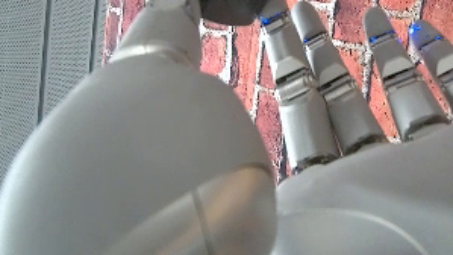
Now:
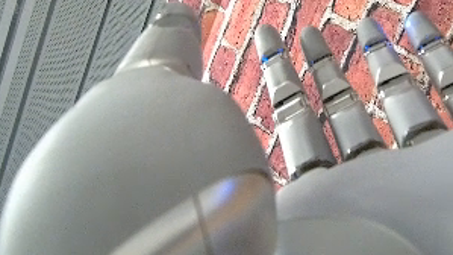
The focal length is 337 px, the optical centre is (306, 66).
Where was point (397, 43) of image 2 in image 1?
[332, 36]
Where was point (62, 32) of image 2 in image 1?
out of view
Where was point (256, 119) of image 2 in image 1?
hidden
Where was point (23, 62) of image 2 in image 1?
out of view
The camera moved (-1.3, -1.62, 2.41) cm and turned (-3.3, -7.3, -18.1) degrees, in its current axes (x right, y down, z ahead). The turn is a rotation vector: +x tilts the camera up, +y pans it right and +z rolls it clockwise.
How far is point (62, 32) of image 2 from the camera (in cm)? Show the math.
In image 1: out of view, so can't triangulate
Depth by eye ≈ 128.4 cm
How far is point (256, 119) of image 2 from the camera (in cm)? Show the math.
In image 1: hidden, so can't triangulate
Depth by eye ≈ 65.4 cm
